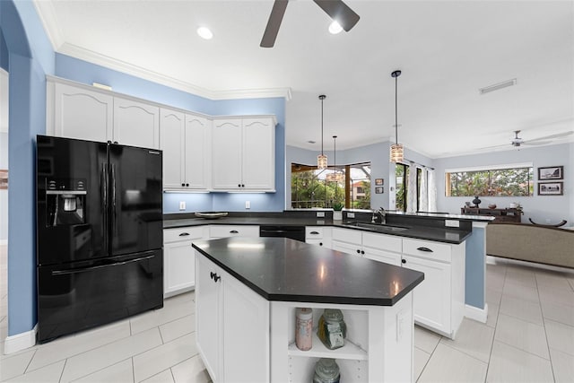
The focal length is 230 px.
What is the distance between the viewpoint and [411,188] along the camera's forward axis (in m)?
7.41

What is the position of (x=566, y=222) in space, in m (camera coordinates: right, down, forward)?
(7.66, 0.86, 6.17)

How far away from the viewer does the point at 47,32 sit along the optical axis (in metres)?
2.24

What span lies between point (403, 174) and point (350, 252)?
5.82m

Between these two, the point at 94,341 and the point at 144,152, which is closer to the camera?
the point at 94,341

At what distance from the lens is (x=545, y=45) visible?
2.42 metres

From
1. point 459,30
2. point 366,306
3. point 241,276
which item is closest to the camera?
point 366,306

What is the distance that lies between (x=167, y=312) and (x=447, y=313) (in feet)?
9.02

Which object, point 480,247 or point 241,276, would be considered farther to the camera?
point 480,247

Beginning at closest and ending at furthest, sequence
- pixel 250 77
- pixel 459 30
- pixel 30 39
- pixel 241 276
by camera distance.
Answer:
pixel 241 276 → pixel 30 39 → pixel 459 30 → pixel 250 77

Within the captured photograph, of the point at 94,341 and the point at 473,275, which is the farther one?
the point at 473,275

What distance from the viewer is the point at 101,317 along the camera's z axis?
2.14m

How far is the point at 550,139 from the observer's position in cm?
526

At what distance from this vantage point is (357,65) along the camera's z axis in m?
2.85

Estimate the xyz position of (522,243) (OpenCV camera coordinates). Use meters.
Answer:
(3.85, 0.85, 3.68)

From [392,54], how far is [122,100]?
3181mm

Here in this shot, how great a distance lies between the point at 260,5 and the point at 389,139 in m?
5.29

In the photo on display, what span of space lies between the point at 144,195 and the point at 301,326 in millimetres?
2236

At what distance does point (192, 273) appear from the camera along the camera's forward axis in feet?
9.46

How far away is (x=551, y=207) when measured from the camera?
21.5 feet

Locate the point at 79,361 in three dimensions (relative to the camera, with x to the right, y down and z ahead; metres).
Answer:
(-1.59, 1.30, 1.72)

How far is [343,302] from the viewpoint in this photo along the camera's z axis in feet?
2.70

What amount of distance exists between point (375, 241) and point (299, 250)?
50.3 inches
